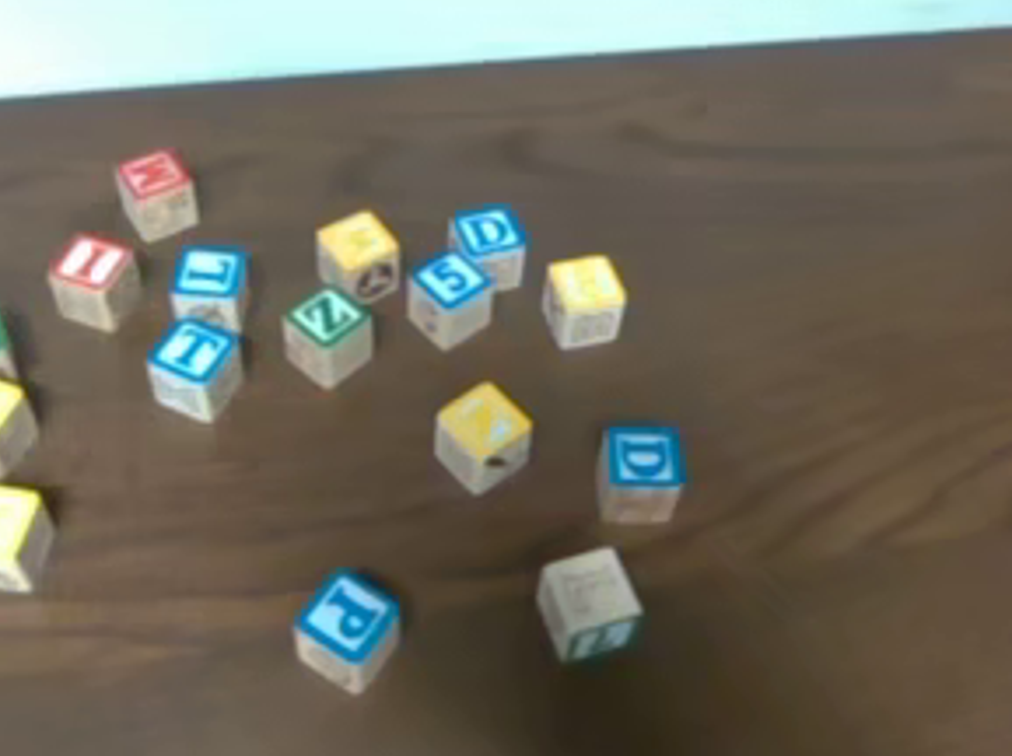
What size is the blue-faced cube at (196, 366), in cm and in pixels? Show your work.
Physical size ~ 4.0 cm
Edge pixels: (176, 407), (217, 325)
Size in pixels = sqrt((217 - 176)**2 + (407 - 325)**2) = 92 px
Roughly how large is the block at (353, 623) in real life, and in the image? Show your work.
Physical size ~ 3.9 cm
Edge pixels: (319, 674), (378, 587)
Size in pixels = sqrt((378 - 319)**2 + (674 - 587)**2) = 105 px
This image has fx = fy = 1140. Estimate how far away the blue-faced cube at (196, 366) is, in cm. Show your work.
Depth = focal length * physical size / size in pixels = 1140 * 4.0 / 92 = 49.6 cm
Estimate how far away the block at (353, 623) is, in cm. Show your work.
Depth = focal length * physical size / size in pixels = 1140 * 3.9 / 105 = 42.3 cm
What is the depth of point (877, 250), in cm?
60.9
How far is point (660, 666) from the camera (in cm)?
45.5
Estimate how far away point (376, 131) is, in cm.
64.2
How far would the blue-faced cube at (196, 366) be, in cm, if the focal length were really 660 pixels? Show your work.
Depth = focal length * physical size / size in pixels = 660 * 4.0 / 92 = 28.7 cm
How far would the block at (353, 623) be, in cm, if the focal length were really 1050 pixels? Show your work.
Depth = focal length * physical size / size in pixels = 1050 * 3.9 / 105 = 39.0 cm
